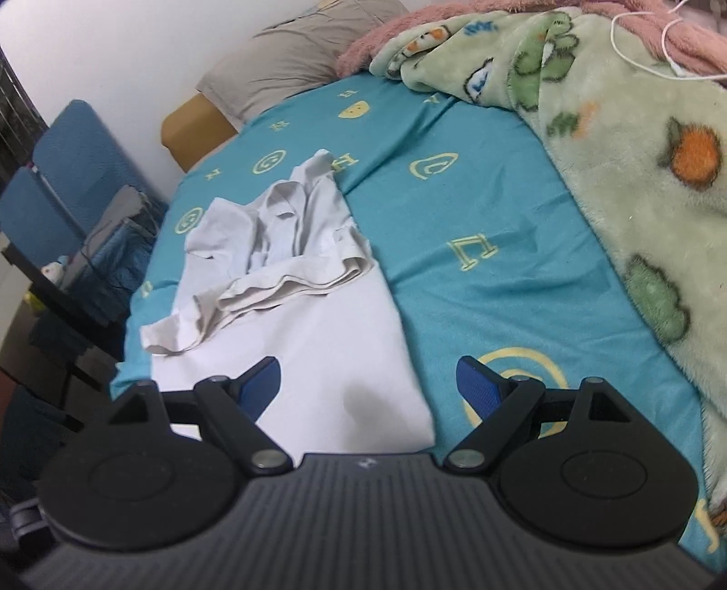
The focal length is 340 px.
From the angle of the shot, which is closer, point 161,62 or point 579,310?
point 579,310

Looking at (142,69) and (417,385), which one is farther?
(142,69)

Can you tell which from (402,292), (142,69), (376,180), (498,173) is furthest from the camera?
(142,69)

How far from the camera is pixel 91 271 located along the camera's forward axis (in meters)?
0.809

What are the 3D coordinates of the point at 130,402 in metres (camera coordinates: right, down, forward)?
(-0.064, 0.032, 0.069)

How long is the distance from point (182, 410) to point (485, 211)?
32.1cm

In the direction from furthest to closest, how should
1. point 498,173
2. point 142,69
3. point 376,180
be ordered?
1. point 142,69
2. point 376,180
3. point 498,173

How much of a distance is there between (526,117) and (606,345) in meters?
0.313

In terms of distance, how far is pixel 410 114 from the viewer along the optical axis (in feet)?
1.748

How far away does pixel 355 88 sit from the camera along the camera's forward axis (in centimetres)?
75.0

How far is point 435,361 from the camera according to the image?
23.5cm

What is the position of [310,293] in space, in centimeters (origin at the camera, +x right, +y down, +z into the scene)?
(-5.2, 1.0, 29.3)

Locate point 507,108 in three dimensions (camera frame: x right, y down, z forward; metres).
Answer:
(0.204, -0.257, 0.426)

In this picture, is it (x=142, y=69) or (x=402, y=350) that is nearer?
(x=402, y=350)

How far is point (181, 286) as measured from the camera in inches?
16.62

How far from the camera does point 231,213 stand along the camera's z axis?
39.6 centimetres

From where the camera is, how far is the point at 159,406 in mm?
68

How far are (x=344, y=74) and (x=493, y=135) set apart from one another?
63.6cm

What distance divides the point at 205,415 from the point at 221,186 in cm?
68.4

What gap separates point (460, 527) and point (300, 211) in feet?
1.218

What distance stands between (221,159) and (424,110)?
551mm

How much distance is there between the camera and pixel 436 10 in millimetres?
567

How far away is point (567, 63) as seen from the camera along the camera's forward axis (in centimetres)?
28.7
